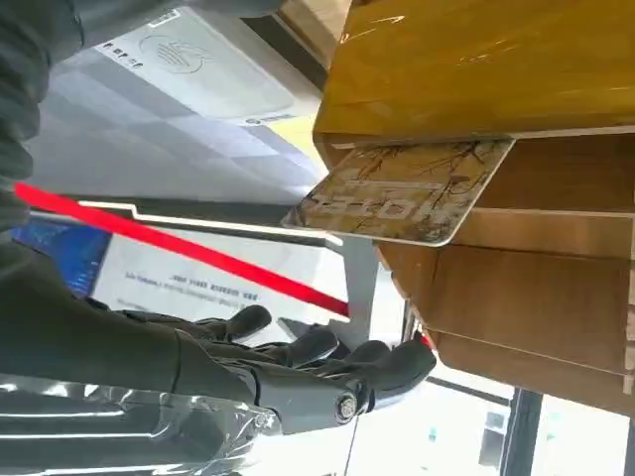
distance from camera to the printed emblem at (195, 59)? Measure in centimeters. Roughly 19.7 cm
Which is nearer to us in this shot, the spot at pixel (156, 60) or the glossy yellow-brown wooden table at (532, 69)? The glossy yellow-brown wooden table at (532, 69)
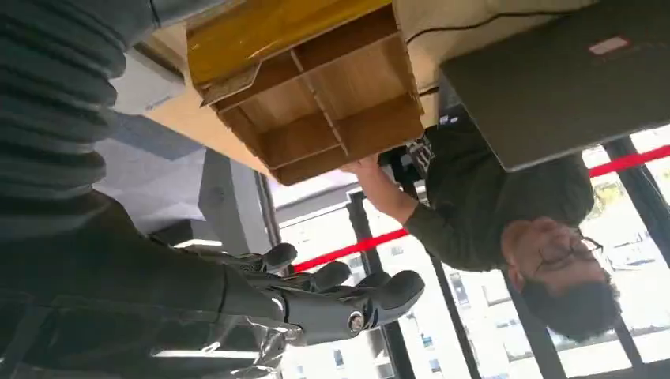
distance from camera to the grey laptop at (568, 78)? Measure in centimeters. Roughly 39.2 cm
Which is nearer to us in this shot, the spot at pixel (476, 152) or the spot at pixel (139, 212)? The spot at pixel (476, 152)
